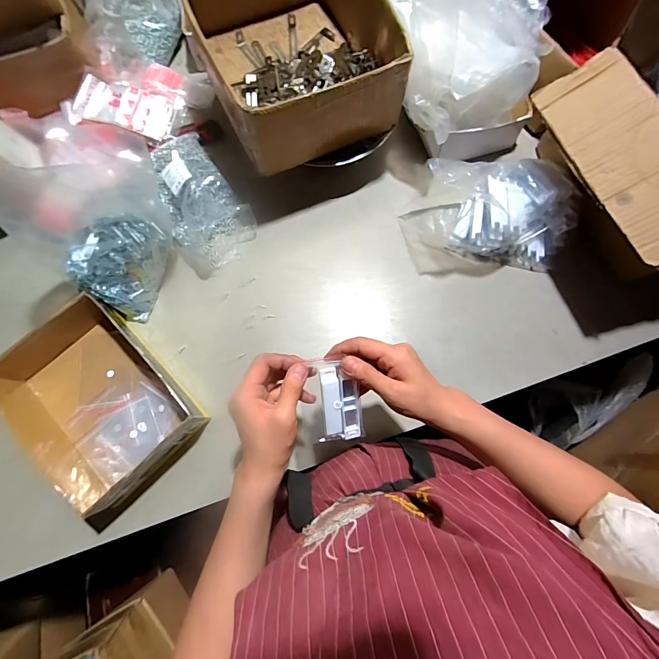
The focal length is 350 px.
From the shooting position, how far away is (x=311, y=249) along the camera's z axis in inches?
23.48

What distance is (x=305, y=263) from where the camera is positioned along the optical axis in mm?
592

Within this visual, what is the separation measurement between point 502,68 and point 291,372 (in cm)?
53.2

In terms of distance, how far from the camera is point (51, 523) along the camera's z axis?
1.622ft

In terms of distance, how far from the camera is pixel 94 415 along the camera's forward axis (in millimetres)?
521

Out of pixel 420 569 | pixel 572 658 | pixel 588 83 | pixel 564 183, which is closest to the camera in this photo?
pixel 572 658

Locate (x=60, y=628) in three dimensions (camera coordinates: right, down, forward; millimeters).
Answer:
(-599, 665, 784)

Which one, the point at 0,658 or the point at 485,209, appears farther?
the point at 0,658

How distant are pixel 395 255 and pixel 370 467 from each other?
35.1cm

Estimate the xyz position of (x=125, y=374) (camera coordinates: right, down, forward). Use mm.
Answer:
(-313, 68, 539)

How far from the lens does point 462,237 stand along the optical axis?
1.920ft

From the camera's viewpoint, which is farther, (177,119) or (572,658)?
(177,119)

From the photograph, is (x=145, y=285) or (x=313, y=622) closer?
(x=313, y=622)

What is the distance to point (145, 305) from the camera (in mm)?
559

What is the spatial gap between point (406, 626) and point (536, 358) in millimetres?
485

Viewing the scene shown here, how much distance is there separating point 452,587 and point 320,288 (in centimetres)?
44.1

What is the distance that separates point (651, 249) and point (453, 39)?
0.37m

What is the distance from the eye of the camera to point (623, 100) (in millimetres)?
456

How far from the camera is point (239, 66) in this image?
0.59 meters

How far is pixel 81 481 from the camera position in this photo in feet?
1.61

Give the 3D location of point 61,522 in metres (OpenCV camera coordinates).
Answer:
(-0.375, 0.271, 0.492)

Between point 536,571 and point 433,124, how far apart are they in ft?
1.94

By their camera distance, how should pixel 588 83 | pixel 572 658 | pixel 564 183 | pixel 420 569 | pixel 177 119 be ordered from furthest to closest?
1. pixel 177 119
2. pixel 564 183
3. pixel 588 83
4. pixel 420 569
5. pixel 572 658
